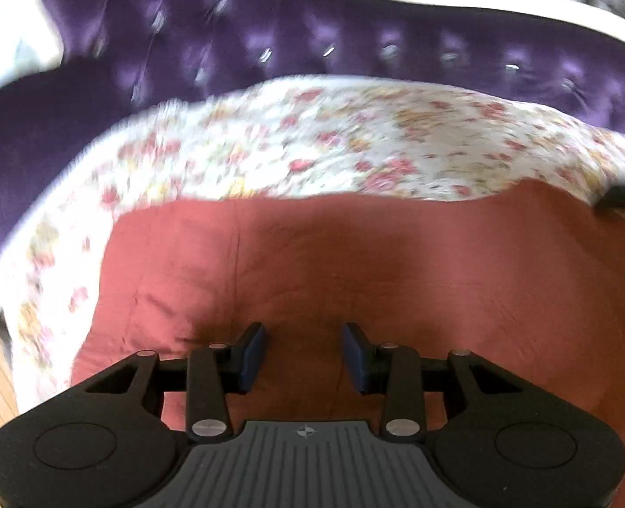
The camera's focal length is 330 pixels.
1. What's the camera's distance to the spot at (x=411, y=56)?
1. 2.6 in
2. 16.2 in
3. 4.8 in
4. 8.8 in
2
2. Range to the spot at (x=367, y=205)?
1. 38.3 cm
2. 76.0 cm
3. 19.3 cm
3
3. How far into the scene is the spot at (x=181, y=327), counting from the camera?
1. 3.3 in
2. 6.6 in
2
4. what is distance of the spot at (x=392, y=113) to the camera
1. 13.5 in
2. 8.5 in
1
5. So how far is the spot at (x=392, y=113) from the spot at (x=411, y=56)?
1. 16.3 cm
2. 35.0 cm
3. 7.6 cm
1
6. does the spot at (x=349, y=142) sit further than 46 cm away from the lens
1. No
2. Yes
1
